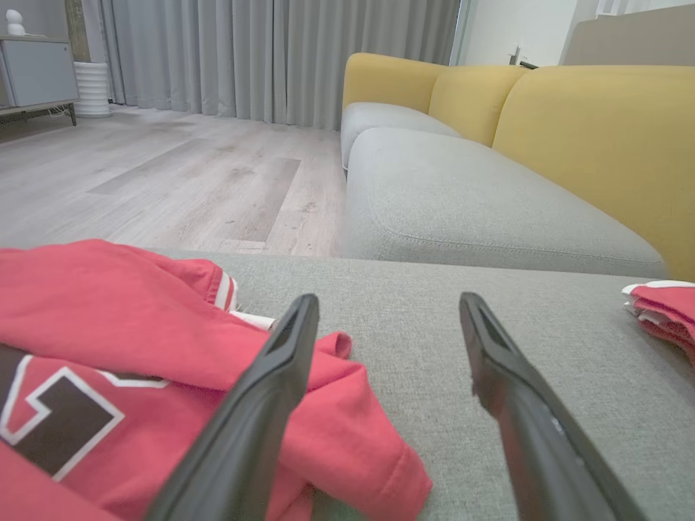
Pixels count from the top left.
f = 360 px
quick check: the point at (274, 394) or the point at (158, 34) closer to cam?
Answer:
the point at (274, 394)
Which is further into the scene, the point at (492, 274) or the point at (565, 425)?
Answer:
the point at (492, 274)
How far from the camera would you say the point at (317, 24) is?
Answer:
~3.04 meters
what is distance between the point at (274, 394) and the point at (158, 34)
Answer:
~3.82 meters
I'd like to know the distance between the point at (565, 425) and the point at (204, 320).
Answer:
~0.18 meters
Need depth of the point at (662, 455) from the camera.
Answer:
~0.16 meters
